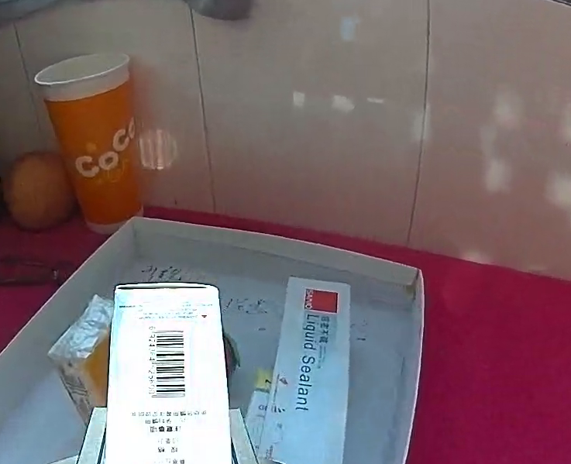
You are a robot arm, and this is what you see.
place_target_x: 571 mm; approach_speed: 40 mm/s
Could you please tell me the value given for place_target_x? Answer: The value given for place_target_x is 571 mm.
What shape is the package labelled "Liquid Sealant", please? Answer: It is a long rectangular box.
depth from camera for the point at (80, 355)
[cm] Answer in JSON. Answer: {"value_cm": 22.4}
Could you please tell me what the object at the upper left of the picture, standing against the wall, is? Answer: It is an orange paper cup with a white rim.
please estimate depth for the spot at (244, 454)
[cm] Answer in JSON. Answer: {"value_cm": 8.9}
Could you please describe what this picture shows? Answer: A shallow open box holding several small packages sits on a red surface against a tiled wall, with a paper cup and a round orange-brown object beside it.
